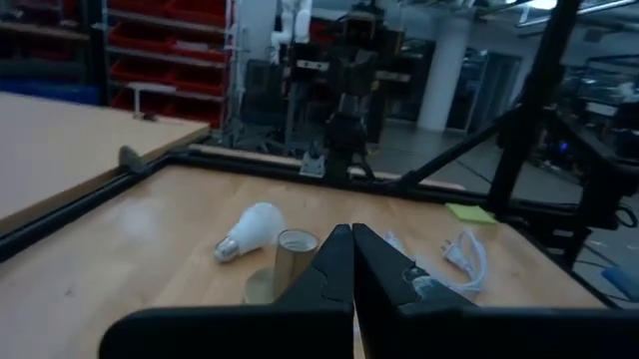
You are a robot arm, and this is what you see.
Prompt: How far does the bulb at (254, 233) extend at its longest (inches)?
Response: 3.1

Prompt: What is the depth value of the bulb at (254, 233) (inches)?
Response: 16.1

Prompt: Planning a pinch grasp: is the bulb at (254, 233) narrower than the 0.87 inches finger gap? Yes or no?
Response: No

